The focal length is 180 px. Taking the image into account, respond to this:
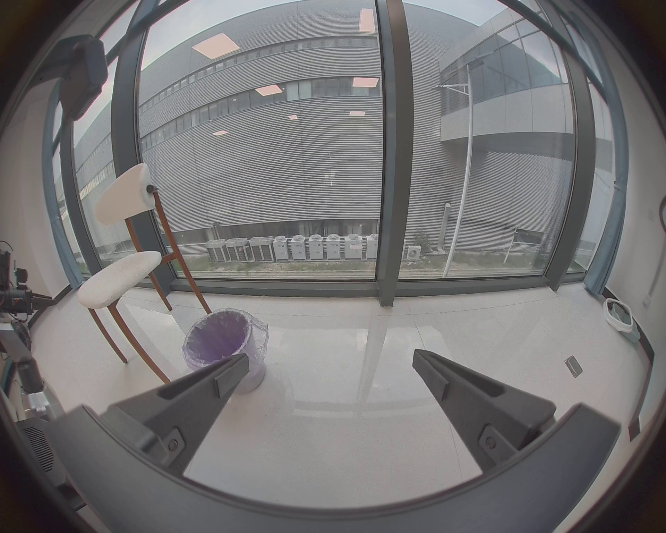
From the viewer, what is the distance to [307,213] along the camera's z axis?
32.81 inches

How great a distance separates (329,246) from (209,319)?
0.620 meters

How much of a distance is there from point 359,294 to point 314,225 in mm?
418

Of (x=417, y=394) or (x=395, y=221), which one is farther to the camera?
(x=395, y=221)

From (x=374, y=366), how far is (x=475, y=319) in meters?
0.588

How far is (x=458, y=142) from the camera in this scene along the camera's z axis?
602mm

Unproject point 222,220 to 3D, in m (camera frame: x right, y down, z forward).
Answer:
(-0.597, -0.253, 0.869)

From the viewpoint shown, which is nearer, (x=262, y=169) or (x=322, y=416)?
(x=322, y=416)

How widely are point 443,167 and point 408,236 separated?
370 millimetres

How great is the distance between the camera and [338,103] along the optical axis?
579 millimetres

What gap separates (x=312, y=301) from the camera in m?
0.921

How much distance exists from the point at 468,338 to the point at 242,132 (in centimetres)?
136.0

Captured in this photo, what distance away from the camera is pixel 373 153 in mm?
673

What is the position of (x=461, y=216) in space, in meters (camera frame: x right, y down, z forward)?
(0.658, -0.257, 0.777)

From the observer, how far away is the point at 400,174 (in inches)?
22.24

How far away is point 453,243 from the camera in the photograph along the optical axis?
85.1cm

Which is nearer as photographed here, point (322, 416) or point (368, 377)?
point (322, 416)

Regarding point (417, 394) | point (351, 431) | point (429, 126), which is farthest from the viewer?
point (429, 126)

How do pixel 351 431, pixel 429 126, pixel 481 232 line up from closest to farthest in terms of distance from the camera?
pixel 351 431 < pixel 429 126 < pixel 481 232

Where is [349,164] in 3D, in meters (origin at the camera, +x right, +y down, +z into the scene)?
(0.075, -0.439, 0.705)

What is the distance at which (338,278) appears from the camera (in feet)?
3.259

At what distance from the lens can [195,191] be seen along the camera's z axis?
0.785 metres

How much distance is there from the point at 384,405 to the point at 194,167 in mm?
1323
